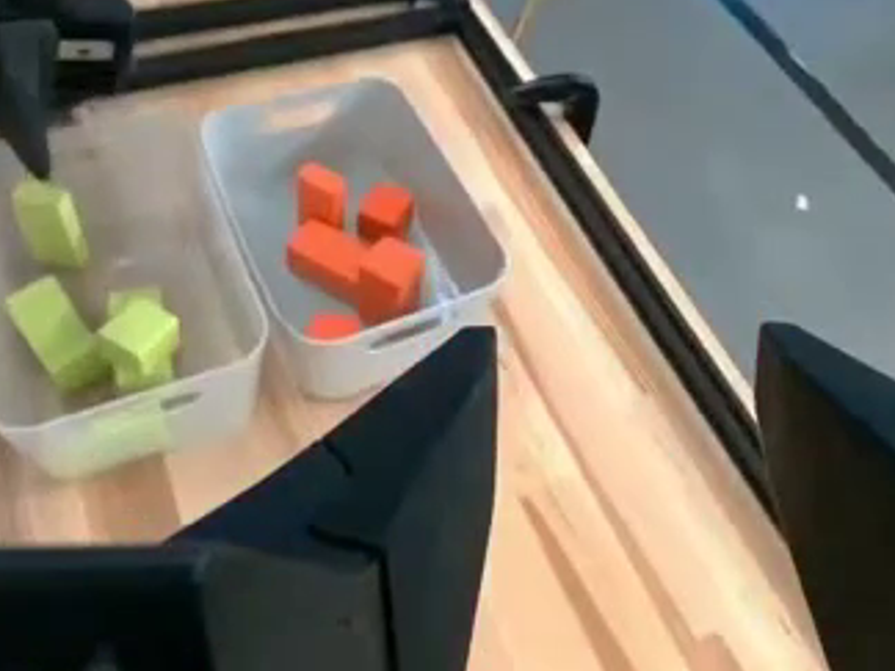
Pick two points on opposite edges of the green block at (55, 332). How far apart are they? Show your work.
True size ≈ 6.7 cm
Endpoints: (25, 288), (89, 381)
Size in the image = √((89 - 25)² + (381 - 288)²) = 113 px
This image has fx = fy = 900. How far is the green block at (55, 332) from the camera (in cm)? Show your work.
Depth = focal length · true size / size in the image = 900 · 6.7 / 113 = 53.4 cm
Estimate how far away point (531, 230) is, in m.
0.680
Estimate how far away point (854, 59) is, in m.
2.500
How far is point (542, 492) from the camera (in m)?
0.547
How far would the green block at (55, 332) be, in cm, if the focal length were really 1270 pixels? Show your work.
Depth = focal length · true size / size in the image = 1270 · 6.7 / 113 = 75.3 cm
